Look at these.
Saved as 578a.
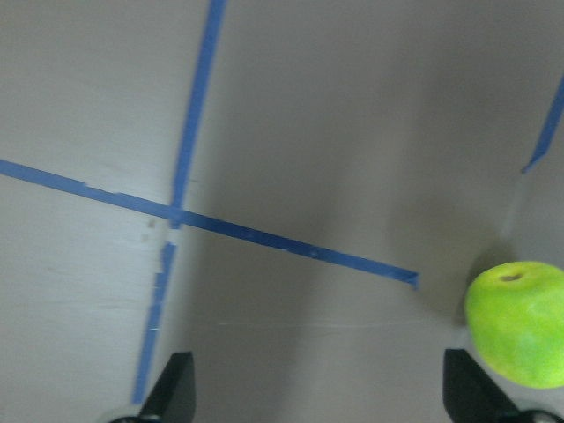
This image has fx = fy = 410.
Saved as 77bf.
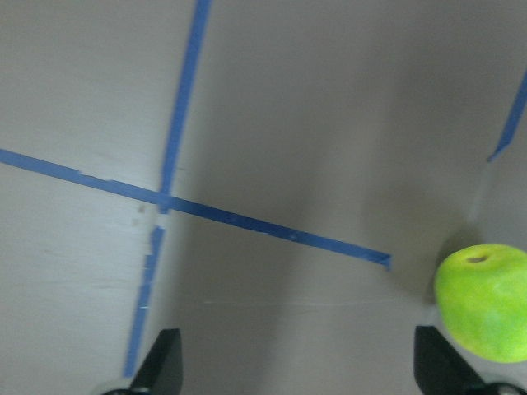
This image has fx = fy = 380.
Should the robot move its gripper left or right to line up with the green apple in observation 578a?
Right
